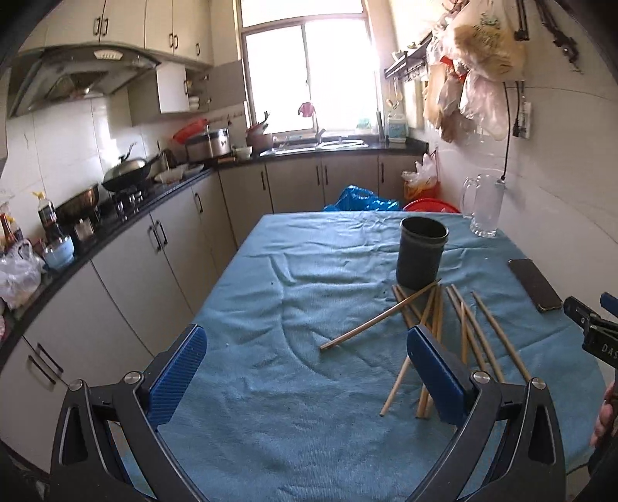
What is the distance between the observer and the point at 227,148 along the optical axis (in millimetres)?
1511

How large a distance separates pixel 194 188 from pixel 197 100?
1.076 meters

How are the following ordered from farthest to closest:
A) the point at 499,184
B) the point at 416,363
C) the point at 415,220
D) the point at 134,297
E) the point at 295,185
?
1. the point at 295,185
2. the point at 134,297
3. the point at 499,184
4. the point at 415,220
5. the point at 416,363

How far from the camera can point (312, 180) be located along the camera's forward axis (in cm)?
149.7

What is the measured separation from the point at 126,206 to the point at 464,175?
1611 mm

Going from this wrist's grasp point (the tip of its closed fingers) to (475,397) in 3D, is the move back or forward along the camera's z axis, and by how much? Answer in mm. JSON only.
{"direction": "back", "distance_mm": 77}

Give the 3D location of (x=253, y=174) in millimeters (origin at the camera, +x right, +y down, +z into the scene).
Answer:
(-366, -561, 1512)

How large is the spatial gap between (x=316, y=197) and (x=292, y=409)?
1455 millimetres

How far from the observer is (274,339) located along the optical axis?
1.024 ft

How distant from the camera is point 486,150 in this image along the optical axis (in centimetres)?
65.8

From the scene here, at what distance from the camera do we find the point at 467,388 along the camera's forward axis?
0.190 feet

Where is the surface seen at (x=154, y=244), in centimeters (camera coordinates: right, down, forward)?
(-70.6, -6.0, 93.3)

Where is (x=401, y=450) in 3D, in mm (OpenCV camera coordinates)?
(94, 193, 163)

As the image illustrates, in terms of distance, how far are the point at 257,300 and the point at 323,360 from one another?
0.523 feet

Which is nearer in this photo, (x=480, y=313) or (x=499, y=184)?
(x=480, y=313)

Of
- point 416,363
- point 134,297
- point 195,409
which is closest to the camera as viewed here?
point 416,363

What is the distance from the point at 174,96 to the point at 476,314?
194.8 centimetres

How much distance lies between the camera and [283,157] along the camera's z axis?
1.436m

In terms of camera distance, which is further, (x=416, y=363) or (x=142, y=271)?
(x=142, y=271)

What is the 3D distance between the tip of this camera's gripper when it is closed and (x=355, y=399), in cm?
16.5

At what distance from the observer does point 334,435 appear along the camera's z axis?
0.192 metres

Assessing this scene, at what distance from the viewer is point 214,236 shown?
151.5cm

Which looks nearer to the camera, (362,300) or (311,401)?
(311,401)

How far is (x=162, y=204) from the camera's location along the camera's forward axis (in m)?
0.981

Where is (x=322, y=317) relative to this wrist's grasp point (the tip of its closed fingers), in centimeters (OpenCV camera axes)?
(2.3, 5.3, 21.1)

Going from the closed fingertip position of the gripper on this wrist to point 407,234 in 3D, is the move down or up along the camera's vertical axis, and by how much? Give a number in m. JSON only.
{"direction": "up", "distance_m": 0.069}

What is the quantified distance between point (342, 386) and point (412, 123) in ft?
5.733
